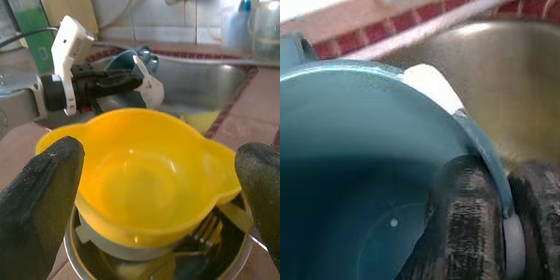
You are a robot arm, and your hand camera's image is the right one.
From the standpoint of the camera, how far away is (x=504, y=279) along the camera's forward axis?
0.182 ft

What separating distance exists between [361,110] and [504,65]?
0.216 m

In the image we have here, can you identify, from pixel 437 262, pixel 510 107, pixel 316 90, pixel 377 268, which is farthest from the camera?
pixel 510 107

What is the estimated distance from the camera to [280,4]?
1.092 feet

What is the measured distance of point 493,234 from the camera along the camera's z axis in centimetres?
6.0

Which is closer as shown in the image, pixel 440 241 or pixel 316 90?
pixel 440 241

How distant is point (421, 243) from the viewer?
2.41 inches

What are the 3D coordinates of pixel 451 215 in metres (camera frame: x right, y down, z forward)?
(0.004, 0.010, 0.061)

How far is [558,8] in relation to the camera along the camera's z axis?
0.874 feet

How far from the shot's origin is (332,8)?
0.336 meters

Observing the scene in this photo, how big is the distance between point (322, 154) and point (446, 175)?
1.81 inches

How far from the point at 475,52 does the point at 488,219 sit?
0.792ft

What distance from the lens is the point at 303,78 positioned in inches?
3.18

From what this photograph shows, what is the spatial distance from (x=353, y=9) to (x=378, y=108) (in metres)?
0.250

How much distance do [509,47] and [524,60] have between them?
1.4 centimetres

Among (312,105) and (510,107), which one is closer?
(312,105)

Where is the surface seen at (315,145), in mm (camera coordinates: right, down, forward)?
(-24, 1, 106)

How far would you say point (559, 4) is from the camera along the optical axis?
267mm

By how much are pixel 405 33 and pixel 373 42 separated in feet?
0.067

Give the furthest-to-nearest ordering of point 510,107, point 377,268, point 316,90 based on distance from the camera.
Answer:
point 510,107
point 377,268
point 316,90

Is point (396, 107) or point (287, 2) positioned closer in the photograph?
point (396, 107)

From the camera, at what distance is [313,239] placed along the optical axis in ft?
0.407

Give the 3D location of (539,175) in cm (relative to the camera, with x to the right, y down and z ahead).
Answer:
(2.1, 0.6, 7.6)
